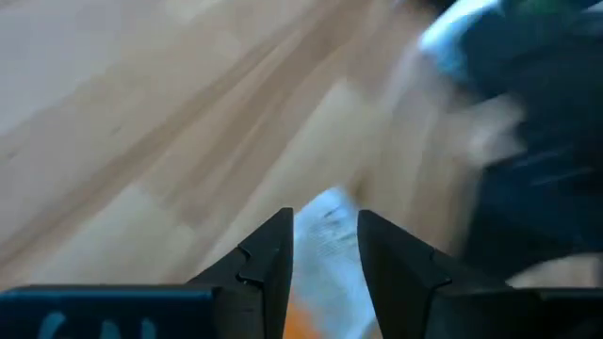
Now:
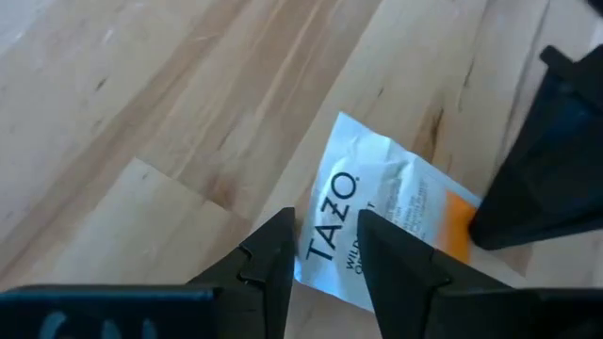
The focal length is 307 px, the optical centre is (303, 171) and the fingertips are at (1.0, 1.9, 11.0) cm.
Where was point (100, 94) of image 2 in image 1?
[113, 138]
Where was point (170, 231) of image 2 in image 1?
[149, 242]
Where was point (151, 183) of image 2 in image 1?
[141, 203]
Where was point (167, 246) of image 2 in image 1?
[145, 254]
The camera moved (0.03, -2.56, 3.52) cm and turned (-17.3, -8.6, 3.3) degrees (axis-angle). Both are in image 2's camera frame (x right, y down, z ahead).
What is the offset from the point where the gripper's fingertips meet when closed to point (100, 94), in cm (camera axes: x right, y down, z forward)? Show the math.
Same point in image 1: (113, 138)
Lens distortion: small
Corrected for the turn = (113, 138) rotated by (17.3, 8.6, -3.3) degrees = (157, 55)
Disparity in x = 157 − 100 = 57 px
Pixels from centre = 157 − 303 = -146 px
Depth = (focal length × move right − pixels from centre × move ahead) ÷ disparity = (307 × 0.03 − (-146) × 3.52) ÷ 57 = (9.21 − (-513.92)) ÷ 57 = 523.13 ÷ 57 = 9.2 cm
Right of the camera = (x − centre x) × depth ÷ focal length = (100 − 303) × 9.2 ÷ 307 = -6.1 cm
Down from the camera = (y − centre y) × depth ÷ focal length = (94 − 171) × 9.2 ÷ 307 = -2.3 cm
From the fingertips = (right, down, depth) − fingertips = (-6.1, -2.3, 9.2) − (1.0, 1.9, 11.0) = (-7.1, -4.2, -1.8) cm
Would closing now pinch that exact spot? no
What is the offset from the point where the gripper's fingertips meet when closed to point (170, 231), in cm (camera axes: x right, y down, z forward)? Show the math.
Same point in image 1: (149, 242)
Lens distortion: small
Corrected for the turn = (149, 242) rotated by (17.3, 8.6, -3.3) degrees = (208, 153)
Disparity in y = 153 − 231 = -78 px
Pixels from centre = 153 − 171 = -18 px
Depth = (focal length × move down − pixels from centre × move ahead) ÷ disparity = (307 × (-2.56) − (-18) × 3.52) ÷ (-78) = (-785.92 − (-63.36)) ÷ (-78) = -722.56 ÷ (-78) = 9.3 cm
Right of the camera = (x − centre x) × depth ÷ focal length = (170 − 303) × 9.3 ÷ 307 = -4.0 cm
Down from the camera = (y − centre y) × depth ÷ focal length = (231 − 171) × 9.3 ÷ 307 = 1.8 cm
From the fingertips = (right, down, depth) − fingertips = (-4.0, 1.8, 9.3) − (1.0, 1.9, 11.0) = (-5.0, -0.1, -1.7) cm
Would closing now pinch that exact spot? no
